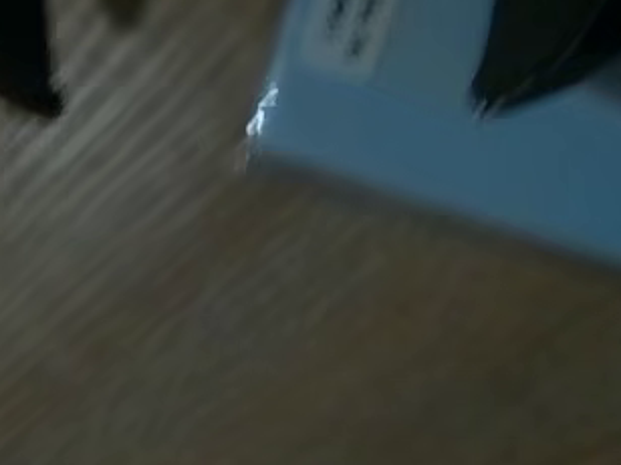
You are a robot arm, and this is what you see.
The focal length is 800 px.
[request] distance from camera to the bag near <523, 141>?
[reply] 12.6 cm
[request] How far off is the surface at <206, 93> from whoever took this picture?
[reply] 12.8 cm
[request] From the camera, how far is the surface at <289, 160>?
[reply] 13.2 cm
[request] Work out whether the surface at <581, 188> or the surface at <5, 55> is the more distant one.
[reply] The surface at <581, 188>
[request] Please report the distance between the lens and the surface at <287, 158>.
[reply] 13.2 cm
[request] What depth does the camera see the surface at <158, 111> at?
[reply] 13.0 cm
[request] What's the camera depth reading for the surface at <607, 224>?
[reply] 13.3 cm
